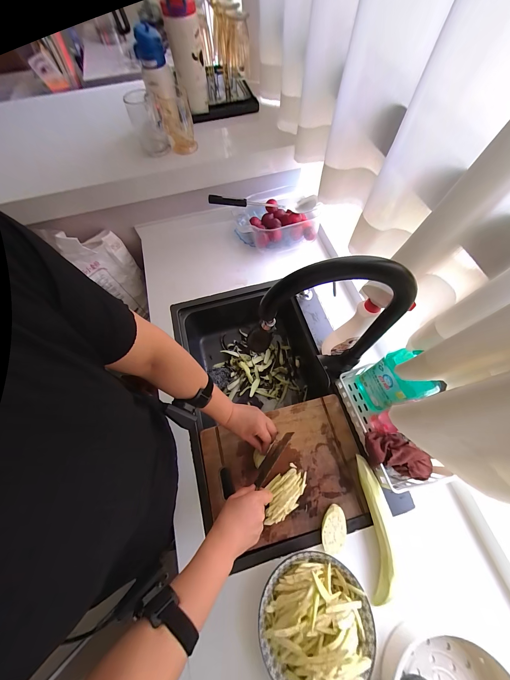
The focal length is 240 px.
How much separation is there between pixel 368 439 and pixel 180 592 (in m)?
0.426

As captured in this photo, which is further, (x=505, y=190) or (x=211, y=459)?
(x=211, y=459)

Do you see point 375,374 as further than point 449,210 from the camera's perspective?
Yes

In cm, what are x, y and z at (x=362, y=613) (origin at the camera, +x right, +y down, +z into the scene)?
(19.5, 49.8, 43.8)

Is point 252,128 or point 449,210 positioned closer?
point 449,210

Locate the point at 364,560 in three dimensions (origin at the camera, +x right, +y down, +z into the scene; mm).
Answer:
(220, 442, 484)

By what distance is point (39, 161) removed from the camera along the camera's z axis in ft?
4.008

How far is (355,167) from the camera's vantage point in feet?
1.674

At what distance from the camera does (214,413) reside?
0.494 meters

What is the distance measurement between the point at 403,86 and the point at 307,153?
224mm

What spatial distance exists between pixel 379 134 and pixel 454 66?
0.186m

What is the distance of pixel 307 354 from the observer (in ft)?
2.814

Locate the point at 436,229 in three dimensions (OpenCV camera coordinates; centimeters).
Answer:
(23.0, -14.0, 30.5)

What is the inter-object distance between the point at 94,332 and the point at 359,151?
0.575 meters

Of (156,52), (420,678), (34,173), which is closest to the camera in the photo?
(420,678)

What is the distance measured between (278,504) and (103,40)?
2035mm

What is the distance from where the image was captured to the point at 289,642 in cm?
39.8

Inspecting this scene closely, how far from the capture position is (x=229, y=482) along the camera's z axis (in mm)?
553

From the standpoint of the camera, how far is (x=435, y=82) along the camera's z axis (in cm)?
28.1

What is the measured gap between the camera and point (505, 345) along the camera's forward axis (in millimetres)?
262

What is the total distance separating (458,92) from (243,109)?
2.159 ft

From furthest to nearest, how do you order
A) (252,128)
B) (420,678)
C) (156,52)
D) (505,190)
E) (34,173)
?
(34,173)
(252,128)
(156,52)
(420,678)
(505,190)

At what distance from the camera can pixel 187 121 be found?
64.4cm
